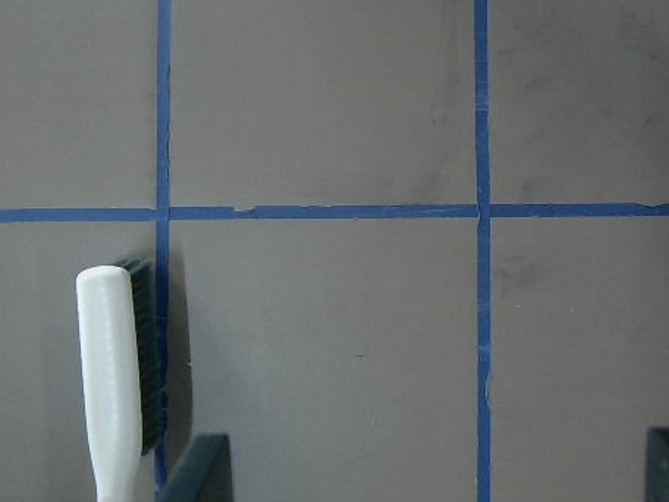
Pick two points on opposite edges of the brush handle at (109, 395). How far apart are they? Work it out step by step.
Physical size ≈ 3.6 cm
Opposite edges: (84, 397), (138, 393)
Apparent size = √((138 − 84)² + (397 − 393)²) = 54 px
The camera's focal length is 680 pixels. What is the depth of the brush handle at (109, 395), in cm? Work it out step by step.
Distance from the camera = focal length × physical size / apparent size = 680 × 3.6 / 54 = 45.3 cm
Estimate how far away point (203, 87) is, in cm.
51.7
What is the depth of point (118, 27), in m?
0.520
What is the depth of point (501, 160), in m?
0.510
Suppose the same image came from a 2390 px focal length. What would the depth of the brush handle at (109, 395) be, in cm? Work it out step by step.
Distance from the camera = focal length × physical size / apparent size = 2390 × 3.6 / 54 = 159.3 cm
